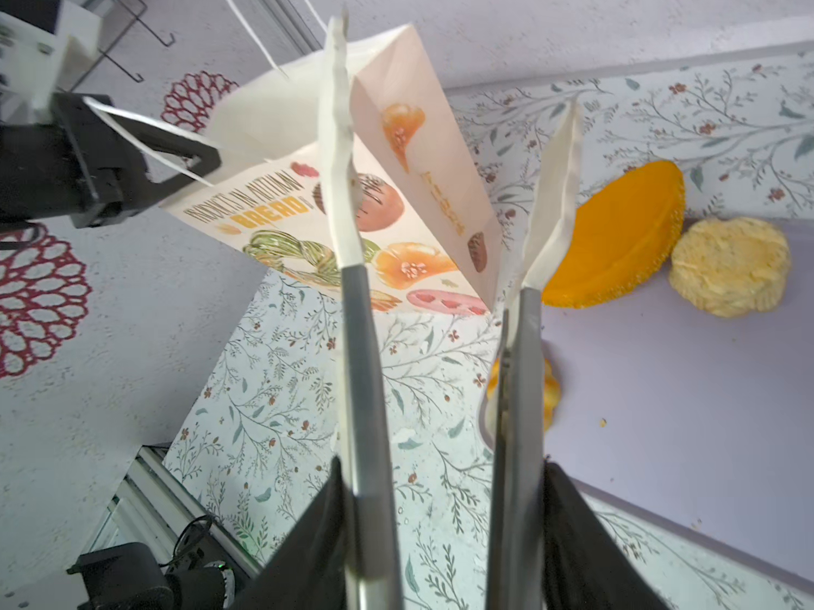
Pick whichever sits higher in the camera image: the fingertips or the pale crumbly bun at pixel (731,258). the pale crumbly bun at pixel (731,258)
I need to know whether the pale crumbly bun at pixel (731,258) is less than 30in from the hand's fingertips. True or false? true
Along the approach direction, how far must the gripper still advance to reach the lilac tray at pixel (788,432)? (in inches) approx. 5.3in
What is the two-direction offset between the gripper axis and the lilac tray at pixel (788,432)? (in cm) right: 26.1cm, down: 13.8cm
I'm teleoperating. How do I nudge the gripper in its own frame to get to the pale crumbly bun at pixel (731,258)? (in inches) right: 9.3in, down: 1.4in, forward: 8.3in
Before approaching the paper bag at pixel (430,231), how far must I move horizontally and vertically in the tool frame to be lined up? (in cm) left: 1.4cm, down: 2.0cm
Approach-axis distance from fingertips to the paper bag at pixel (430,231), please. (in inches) approx. 9.1in
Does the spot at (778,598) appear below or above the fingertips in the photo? below
